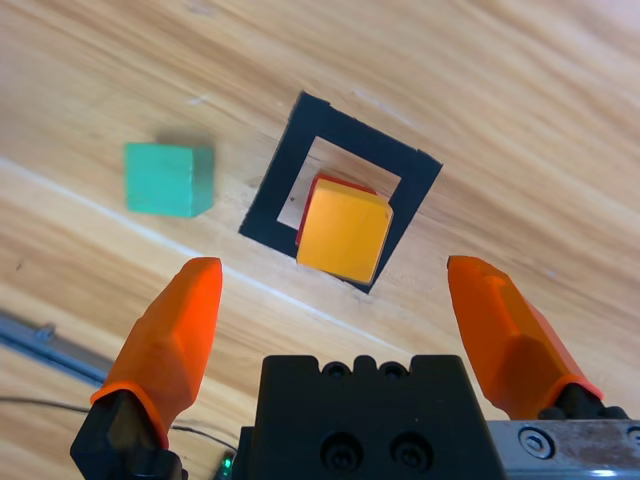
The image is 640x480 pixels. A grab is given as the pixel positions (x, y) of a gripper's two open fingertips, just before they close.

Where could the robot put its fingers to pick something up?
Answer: [[176, 234], [192, 110]]

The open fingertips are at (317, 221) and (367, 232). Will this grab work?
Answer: No

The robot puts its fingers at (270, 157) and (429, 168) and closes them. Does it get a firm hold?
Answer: No

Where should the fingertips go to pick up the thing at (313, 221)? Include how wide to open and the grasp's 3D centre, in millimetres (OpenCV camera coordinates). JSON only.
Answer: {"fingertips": [[289, 207], [396, 237]], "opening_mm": 61, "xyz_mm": [13, -14, 216]}

